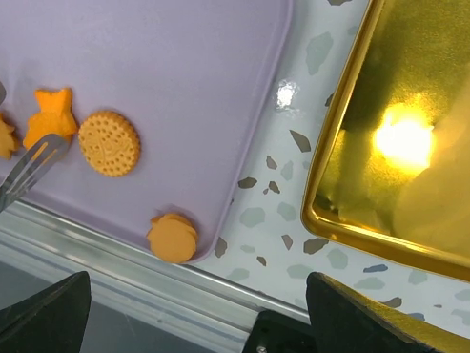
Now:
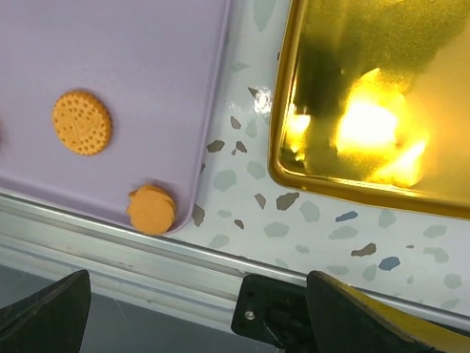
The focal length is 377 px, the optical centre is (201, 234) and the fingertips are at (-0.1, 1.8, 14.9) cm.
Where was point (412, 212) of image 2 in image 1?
[445, 275]
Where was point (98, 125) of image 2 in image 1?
[127, 149]
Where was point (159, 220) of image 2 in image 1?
[180, 250]
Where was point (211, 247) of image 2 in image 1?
[229, 279]
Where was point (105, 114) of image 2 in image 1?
[134, 139]
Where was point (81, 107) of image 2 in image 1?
[110, 129]
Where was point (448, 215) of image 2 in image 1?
out of view
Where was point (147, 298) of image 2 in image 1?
[158, 317]
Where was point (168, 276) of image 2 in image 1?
[182, 300]
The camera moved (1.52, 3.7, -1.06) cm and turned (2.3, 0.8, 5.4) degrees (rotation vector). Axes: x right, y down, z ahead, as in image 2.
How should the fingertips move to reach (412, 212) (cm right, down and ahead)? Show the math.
In image 1: (445, 275)
Lens distortion: small
Without the rotation = (445, 275) rotated by (-2.3, -0.8, -5.4) degrees = (442, 267)
Shift in y = 267 - 212 = 55 px
Pixels from centre = 267 - 234 = 33 px
Depth = (focal length * move down - pixels from centre * move ahead) / shift = (377 * 3.7 - 33 * (-1.06)) / 55 = (1394.9 - (-34.98)) / 55 = 1429.88 / 55 = 26.0 cm
Right of the camera ~ 14.7 cm
Down from the camera ~ -1.6 cm
Offset = (right, down, depth) - fingertips = (14.7, -1.6, 26.0) - (-0.1, 1.8, 14.9) = (14.8, -3.4, 11.1) cm
Between the fingers? no
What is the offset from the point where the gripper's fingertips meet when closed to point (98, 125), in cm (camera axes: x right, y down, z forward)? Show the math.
In image 1: (127, 149)
Lens distortion: small
Without the rotation = (127, 149) rotated by (-2.3, -0.8, -5.4) degrees = (115, 172)
Shift in y = 172 - 125 = 47 px
Pixels from centre = 172 - 234 = -62 px
Depth = (focal length * move down - pixels from centre * move ahead) / shift = (377 * 3.7 - (-62) * (-1.06)) / 47 = (1394.9 - 65.72) / 47 = 1329.18 / 47 = 28.3 cm
Right of the camera = (x - centre x) * depth / focal length = (98 - 201) * 28.3 / 377 = -7.7 cm
Down from the camera = (y - centre y) * depth / focal length = (125 - 234) * 28.3 / 377 = -8.2 cm
Offset = (right, down, depth) - fingertips = (-7.7, -8.2, 28.3) - (-0.1, 1.8, 14.9) = (-7.6, -10.0, 13.4) cm
Between the fingers? no
